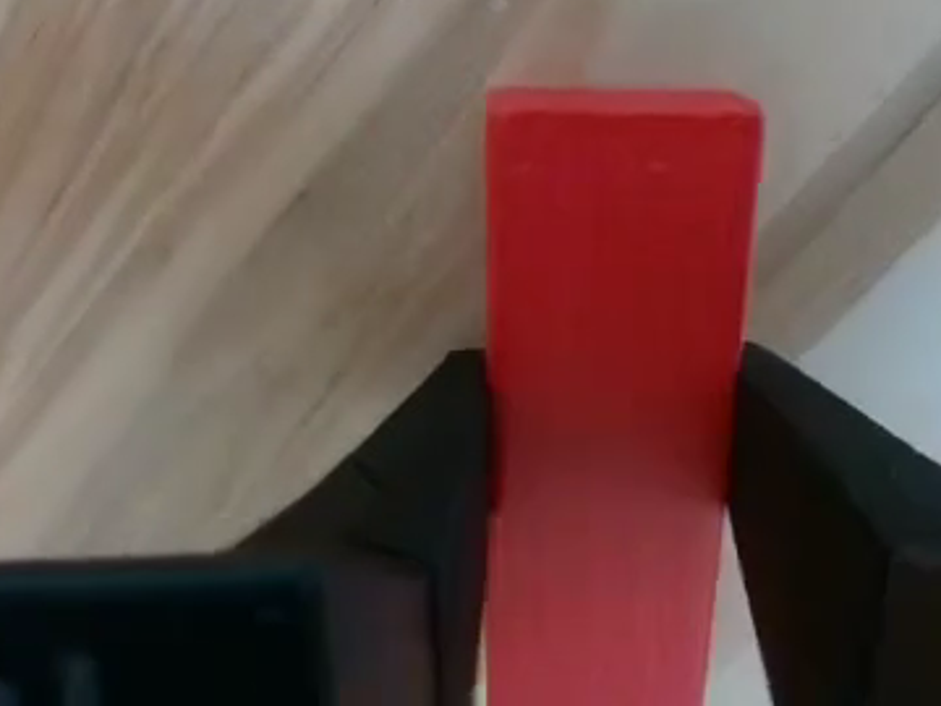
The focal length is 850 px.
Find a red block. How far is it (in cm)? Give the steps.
Location: (620, 166)
Endpoints: (495, 397), (730, 397)
Size in the image = 730 - 495 = 235 px
True size: about 2.6 cm
Distance = focal length * true size / size in the image = 850 * 2.6 / 235 = 9.4 cm
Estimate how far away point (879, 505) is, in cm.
6.6
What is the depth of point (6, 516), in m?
0.12
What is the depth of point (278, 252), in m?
0.11
